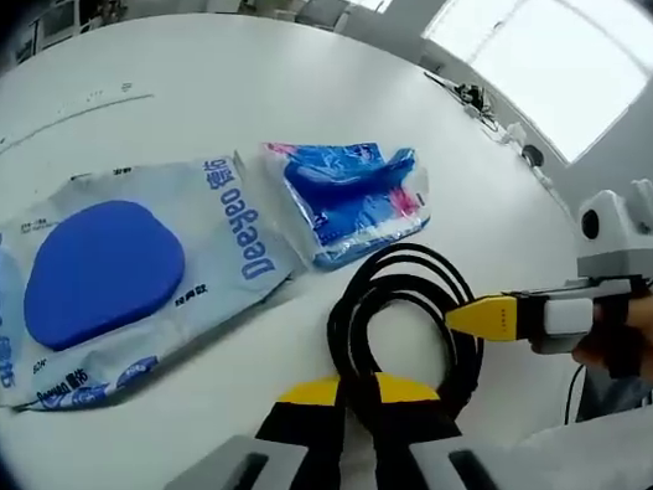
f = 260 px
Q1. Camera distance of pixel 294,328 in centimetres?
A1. Pixel 294,328 sits about 13.3 centimetres away.

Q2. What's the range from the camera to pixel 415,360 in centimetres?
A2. The depth is 14.7 centimetres.

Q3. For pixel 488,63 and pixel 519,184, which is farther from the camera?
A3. Pixel 488,63, I'd say.

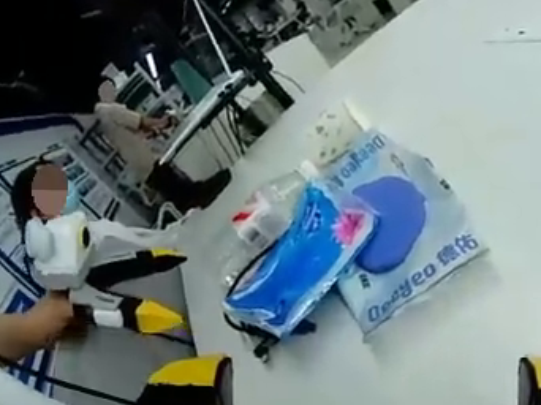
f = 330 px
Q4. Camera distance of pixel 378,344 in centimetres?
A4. Pixel 378,344 sits about 20.5 centimetres away.

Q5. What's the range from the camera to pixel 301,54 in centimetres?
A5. The depth is 214.8 centimetres.

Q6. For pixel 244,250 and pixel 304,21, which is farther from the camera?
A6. Pixel 304,21, I'd say.

